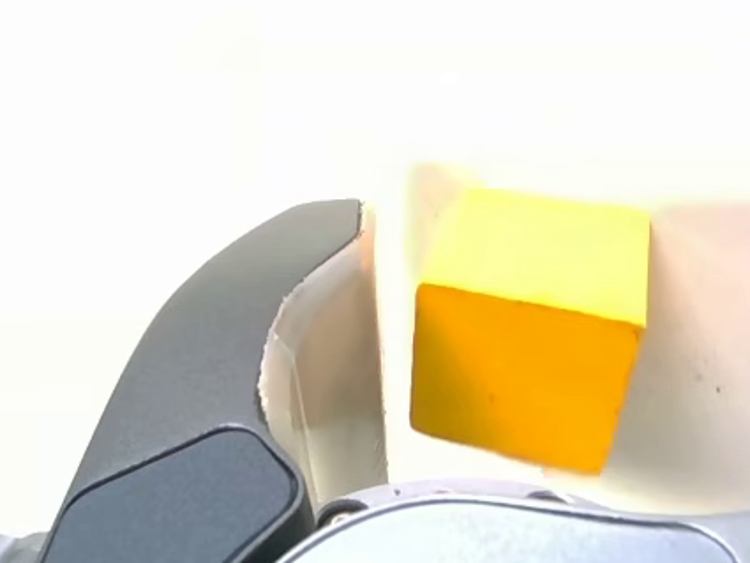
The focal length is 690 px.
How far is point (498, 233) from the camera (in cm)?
13.9
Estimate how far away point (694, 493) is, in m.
0.181
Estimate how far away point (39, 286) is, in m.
0.232
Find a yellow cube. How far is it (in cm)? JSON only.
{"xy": [533, 295], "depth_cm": 12.3}
